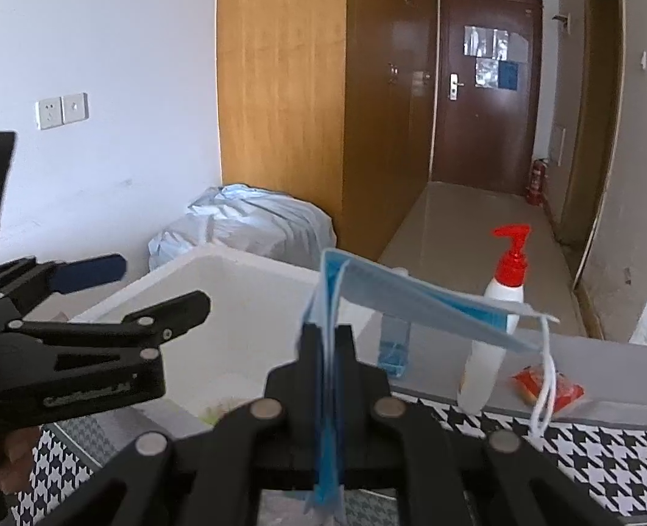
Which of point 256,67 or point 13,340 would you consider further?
point 256,67

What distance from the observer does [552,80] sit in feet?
8.97

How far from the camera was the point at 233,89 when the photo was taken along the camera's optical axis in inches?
55.73

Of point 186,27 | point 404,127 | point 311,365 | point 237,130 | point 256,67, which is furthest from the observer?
point 404,127

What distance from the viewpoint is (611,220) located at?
1.45 meters

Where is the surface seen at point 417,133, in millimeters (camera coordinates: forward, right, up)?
(2698, 724, 994)

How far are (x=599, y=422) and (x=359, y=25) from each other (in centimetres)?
144.1

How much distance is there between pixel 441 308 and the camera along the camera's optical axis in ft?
0.41

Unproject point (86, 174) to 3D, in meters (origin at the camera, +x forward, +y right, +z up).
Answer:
(0.984, -0.750, 0.267)

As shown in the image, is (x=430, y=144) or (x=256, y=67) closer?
(x=256, y=67)

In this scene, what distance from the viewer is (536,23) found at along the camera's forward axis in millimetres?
2542

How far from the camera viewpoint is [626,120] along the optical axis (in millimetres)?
1255

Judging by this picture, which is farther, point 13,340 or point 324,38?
point 324,38

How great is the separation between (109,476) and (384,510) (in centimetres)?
27.9

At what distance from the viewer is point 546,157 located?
3090 mm

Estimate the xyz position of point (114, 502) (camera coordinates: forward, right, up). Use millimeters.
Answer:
(55, -41, -49)

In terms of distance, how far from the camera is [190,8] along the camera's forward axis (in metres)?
1.14

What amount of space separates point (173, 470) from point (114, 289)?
133.0 centimetres

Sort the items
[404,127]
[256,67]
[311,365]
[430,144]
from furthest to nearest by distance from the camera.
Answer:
1. [430,144]
2. [404,127]
3. [256,67]
4. [311,365]

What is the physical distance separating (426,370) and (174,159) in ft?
4.16

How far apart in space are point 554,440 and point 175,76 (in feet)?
4.89

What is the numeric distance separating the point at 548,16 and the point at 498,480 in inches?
154.92

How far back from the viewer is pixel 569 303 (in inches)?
68.74
